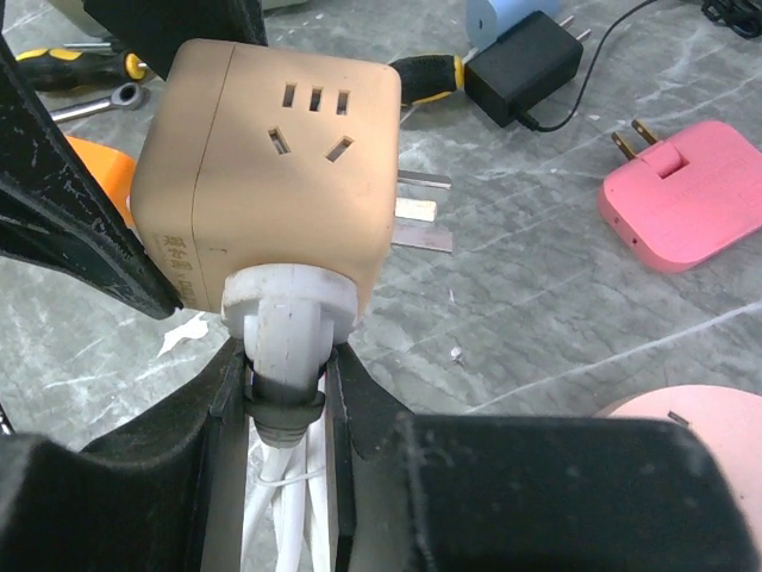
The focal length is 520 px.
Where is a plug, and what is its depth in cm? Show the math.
Location: (517, 72)
Endpoints: (506, 32), (551, 92)
Apparent span = sqrt((551 - 506)^2 + (92 - 32)^2) = 75 px
Actual span: about 4.0 cm
Depth = focal length * actual span / apparent span = 520 * 4.0 / 75 = 27.7 cm
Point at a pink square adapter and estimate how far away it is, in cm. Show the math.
Location: (699, 190)
Endpoints: (661, 140), (724, 247)
Apparent span = sqrt((724 - 661)^2 + (247 - 140)^2) = 124 px
Actual span: about 5.7 cm
Depth = focal length * actual span / apparent span = 520 * 5.7 / 124 = 23.9 cm
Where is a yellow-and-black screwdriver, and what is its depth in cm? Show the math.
Location: (432, 76)
Endpoints: (425, 54), (431, 100)
Apparent span = sqrt((431 - 425)^2 + (100 - 54)^2) = 46 px
Actual span: about 2.4 cm
Depth = focal length * actual span / apparent span = 520 * 2.4 / 46 = 27.1 cm
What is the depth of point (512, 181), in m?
0.275
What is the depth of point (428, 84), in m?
0.281
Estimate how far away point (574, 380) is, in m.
0.239
